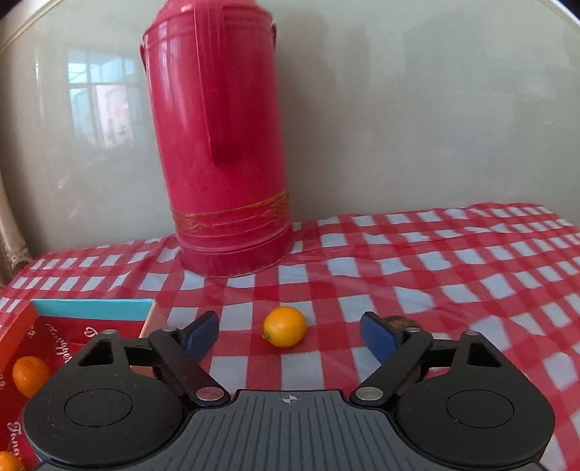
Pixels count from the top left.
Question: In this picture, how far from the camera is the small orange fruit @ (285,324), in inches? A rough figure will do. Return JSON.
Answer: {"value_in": 8}

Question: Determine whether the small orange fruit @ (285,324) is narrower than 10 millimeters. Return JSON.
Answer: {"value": false}

